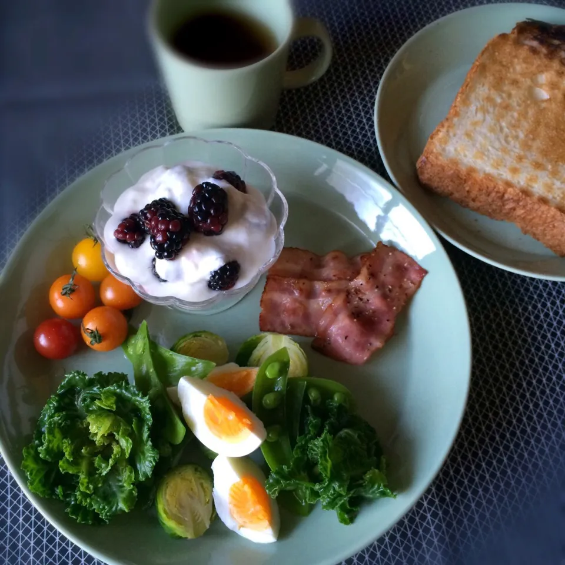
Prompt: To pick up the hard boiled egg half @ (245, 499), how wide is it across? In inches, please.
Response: Approx. 1.1in.

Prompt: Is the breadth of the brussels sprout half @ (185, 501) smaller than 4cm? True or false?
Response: True.

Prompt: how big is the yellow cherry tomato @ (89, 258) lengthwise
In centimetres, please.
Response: Approx. 3.0cm.

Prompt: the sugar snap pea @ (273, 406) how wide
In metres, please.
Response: Approx. 0.016m.

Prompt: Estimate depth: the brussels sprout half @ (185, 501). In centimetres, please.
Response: Approx. 41.1cm.

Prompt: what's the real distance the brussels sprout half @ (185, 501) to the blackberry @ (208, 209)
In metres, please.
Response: Approx. 0.148m.

